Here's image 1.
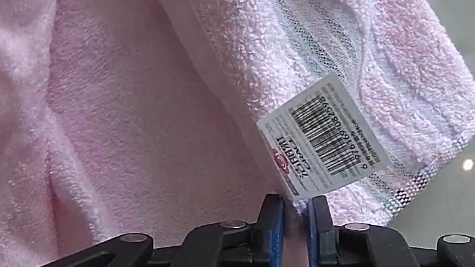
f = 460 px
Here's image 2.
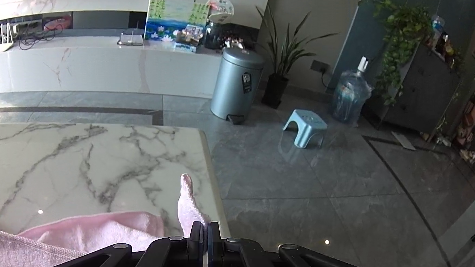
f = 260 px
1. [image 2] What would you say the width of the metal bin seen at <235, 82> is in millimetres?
250
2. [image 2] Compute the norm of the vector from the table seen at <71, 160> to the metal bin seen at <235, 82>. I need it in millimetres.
1088
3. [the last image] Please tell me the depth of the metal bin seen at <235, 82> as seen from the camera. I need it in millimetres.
1383
